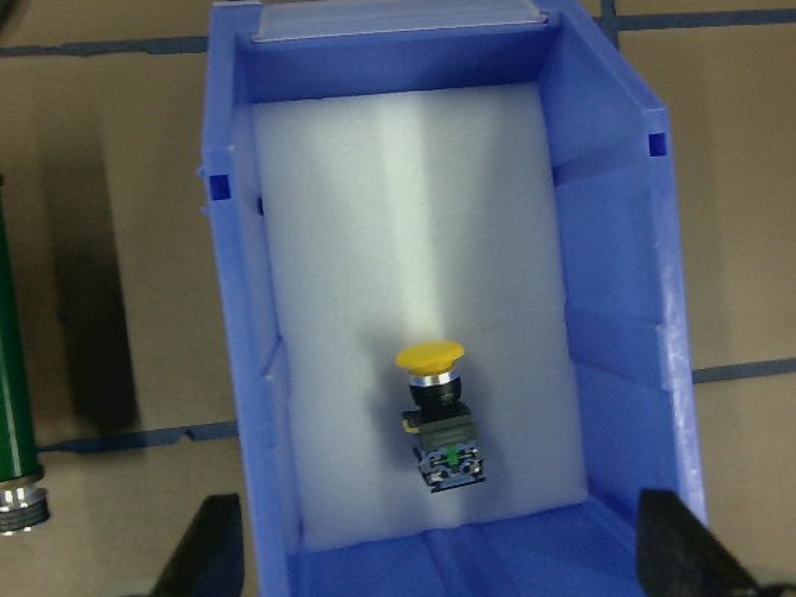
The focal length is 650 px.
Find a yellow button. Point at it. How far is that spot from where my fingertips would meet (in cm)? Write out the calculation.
Where the fingertips would meet: at (436, 508), depth ≈ 16.0 cm
Yellow button: at (423, 358), depth ≈ 35.8 cm
Ahead = object depth − fingertip depth = 35.8 − 16.0 = 19.8 cm
Right of the fingertips ≈ 0.8 cm
Down from the fingertips ≈ -1.1 cm
Total distance = √(ahead² + right² + down²) = √(19.8² + 0.8² + (-1.1)²) = 19.8 cm
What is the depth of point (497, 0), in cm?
36.4
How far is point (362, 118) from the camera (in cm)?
38.2
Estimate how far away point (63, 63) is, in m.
0.392
